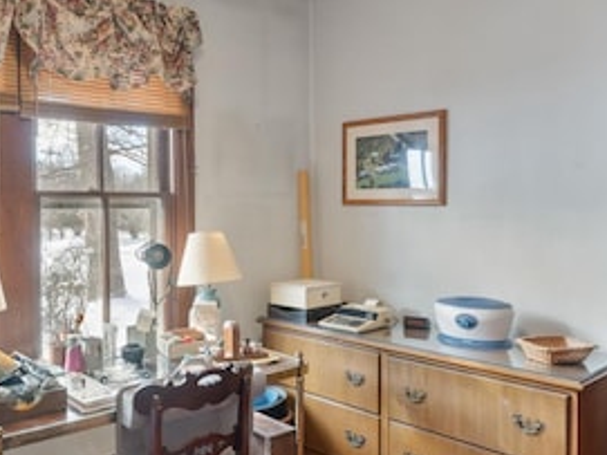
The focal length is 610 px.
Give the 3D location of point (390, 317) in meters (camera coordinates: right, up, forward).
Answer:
(0.41, -0.45, 3.21)

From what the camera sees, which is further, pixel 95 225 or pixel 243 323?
pixel 243 323

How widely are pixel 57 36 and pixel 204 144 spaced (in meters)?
0.97

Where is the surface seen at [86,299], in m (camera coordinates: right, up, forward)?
(-1.04, -0.34, 2.79)

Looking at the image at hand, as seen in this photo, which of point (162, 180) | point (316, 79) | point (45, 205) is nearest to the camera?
point (45, 205)

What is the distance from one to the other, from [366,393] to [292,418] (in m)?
0.48

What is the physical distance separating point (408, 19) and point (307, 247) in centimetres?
137

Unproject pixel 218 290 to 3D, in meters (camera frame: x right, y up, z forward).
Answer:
(-0.49, -0.35, 3.35)

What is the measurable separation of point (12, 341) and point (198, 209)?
1.15 meters

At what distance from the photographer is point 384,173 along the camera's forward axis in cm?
347

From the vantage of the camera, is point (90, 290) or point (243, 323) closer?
point (90, 290)

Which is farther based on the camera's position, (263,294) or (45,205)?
(263,294)

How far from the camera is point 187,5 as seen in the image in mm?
3093

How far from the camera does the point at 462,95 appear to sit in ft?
10.5

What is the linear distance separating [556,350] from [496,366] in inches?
8.7

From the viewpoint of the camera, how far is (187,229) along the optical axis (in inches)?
123

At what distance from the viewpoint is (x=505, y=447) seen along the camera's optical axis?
101 inches

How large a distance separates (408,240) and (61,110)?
1.89m

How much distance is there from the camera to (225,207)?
3328mm

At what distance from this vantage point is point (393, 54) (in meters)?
3.44

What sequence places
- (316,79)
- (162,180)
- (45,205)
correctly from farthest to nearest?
(316,79)
(162,180)
(45,205)

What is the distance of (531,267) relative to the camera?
3.01 m

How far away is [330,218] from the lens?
3.73 metres
